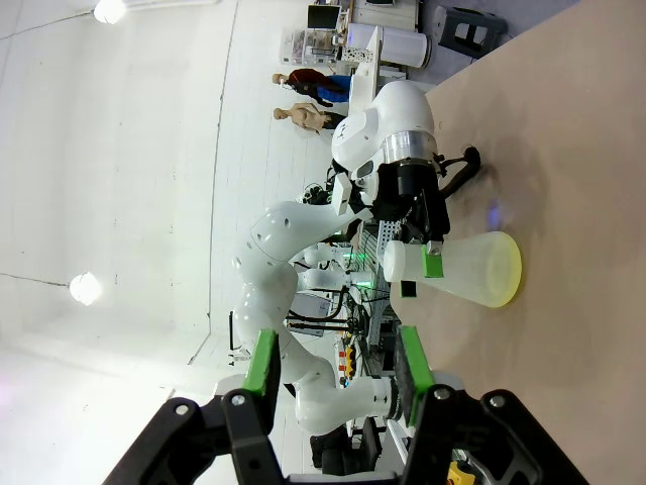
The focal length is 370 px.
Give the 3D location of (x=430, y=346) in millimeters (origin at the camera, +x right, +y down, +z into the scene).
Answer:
(215, 196, 707)

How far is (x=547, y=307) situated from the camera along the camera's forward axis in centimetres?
35.9

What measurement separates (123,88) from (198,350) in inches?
136.06

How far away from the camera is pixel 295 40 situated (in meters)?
3.976

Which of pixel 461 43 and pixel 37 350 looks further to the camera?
pixel 37 350

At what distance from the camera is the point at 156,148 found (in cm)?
405.5

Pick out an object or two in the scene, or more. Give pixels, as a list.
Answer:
- flask [464, 268]

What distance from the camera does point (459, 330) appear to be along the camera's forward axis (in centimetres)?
58.4

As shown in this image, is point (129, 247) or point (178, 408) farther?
point (129, 247)

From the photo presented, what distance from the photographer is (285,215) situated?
62.2 cm

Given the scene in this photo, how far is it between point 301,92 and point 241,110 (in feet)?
2.536

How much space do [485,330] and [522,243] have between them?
15.0 centimetres

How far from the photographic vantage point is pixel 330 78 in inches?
149.47

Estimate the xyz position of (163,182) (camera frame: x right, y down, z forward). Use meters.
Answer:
(-1.999, -0.828, 4.162)

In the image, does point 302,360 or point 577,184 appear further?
point 302,360

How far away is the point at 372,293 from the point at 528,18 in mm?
1743

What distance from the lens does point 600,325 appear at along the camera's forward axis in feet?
0.885

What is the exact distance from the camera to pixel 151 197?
417.7 centimetres
